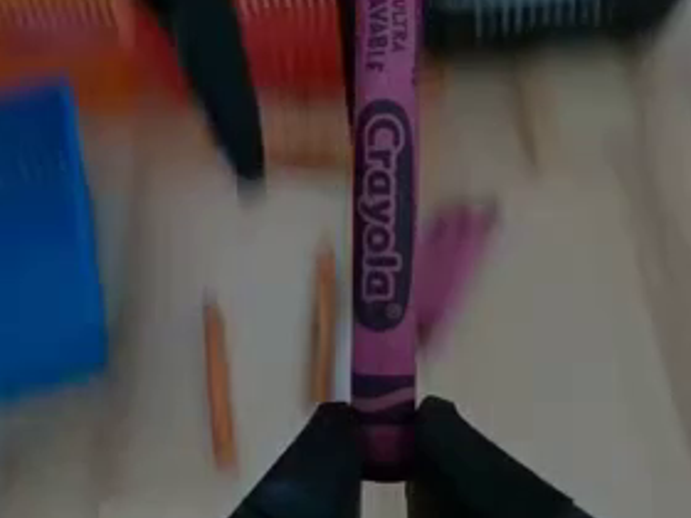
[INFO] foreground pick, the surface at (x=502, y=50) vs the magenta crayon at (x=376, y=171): The magenta crayon at (x=376, y=171).
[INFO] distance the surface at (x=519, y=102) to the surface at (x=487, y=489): 15 inches.
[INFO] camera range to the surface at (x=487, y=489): 3 inches.
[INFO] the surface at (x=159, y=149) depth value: 18 inches.
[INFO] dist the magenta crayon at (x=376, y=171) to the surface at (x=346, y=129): 14 inches.
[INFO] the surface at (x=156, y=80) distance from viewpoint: 18 inches.
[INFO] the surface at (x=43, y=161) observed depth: 17 inches.
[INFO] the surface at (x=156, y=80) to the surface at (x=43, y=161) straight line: 3 inches.
